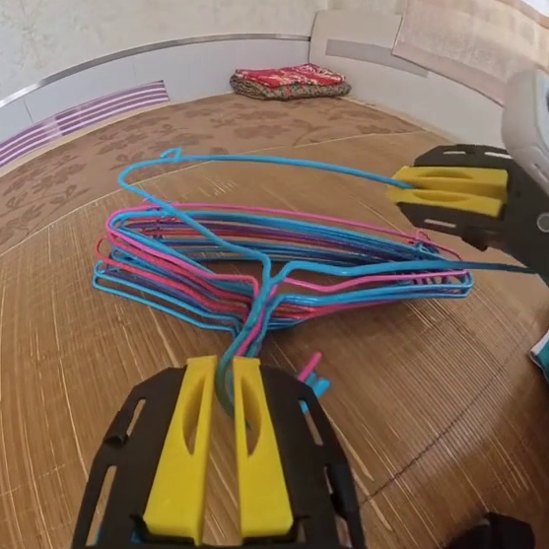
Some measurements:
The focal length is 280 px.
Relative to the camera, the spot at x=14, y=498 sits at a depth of 7.0 inches.
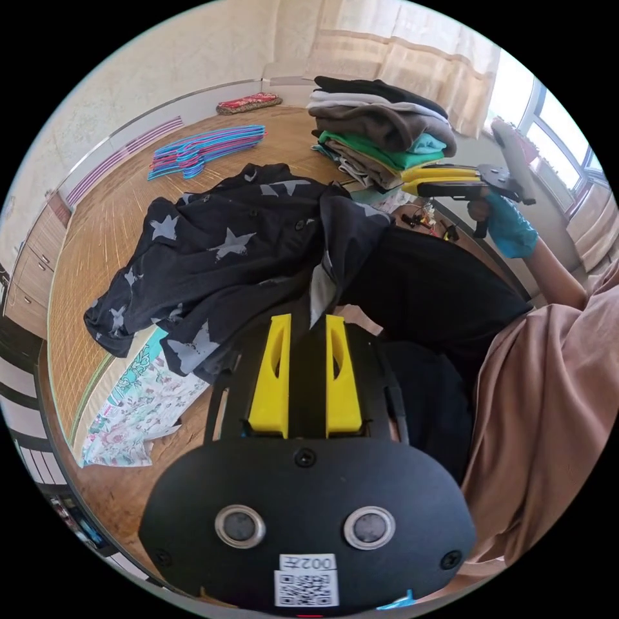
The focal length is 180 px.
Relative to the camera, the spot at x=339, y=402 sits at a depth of 2.7 inches.
